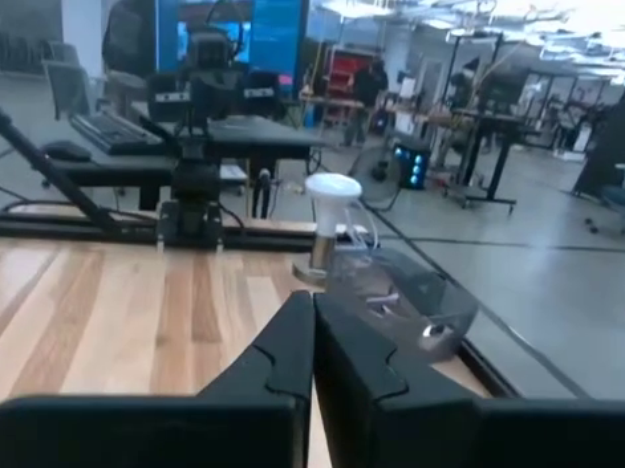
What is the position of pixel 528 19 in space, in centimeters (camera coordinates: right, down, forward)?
(236.0, -236.3, 496.8)

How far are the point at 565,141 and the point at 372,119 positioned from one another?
2.492m

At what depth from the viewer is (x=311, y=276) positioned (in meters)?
0.739

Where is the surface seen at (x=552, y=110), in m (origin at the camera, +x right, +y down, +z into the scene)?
(2.866, -1.484, 5.463)

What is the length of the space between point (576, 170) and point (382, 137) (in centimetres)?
256.3

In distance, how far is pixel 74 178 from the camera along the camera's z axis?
3.078ft

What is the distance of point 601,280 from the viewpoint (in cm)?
356.9

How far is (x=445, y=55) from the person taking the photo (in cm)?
482.3

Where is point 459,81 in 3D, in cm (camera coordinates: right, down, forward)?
(159.7, -167.1, 489.4)

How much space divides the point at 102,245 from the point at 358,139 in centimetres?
450.9

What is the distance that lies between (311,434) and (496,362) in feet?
0.952

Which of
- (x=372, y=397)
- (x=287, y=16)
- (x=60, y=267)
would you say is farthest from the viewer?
(x=287, y=16)

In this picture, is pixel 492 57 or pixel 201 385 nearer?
pixel 201 385

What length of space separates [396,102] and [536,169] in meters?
2.257

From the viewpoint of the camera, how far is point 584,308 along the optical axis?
3.041 metres

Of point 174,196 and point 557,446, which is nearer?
point 557,446

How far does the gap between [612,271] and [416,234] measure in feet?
5.289

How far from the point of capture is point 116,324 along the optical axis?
53.6cm

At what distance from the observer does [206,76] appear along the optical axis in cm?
58.1

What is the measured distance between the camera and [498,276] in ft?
10.824

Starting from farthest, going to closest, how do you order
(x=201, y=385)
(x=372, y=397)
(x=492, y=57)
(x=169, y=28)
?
(x=492, y=57)
(x=169, y=28)
(x=201, y=385)
(x=372, y=397)

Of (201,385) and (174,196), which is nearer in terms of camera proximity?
(201,385)

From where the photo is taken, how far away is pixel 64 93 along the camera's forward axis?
291.8cm
